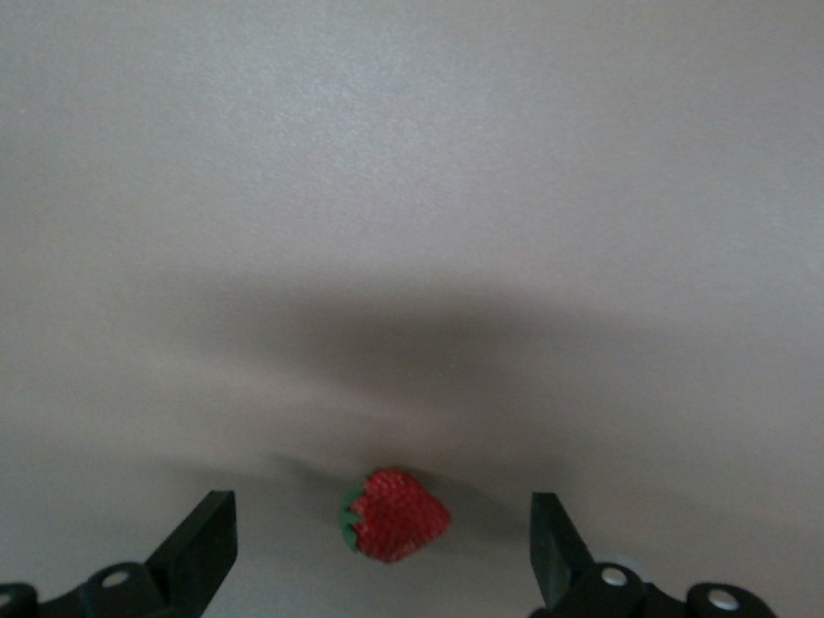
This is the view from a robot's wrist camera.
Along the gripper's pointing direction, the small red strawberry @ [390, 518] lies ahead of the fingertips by 0.2 in.
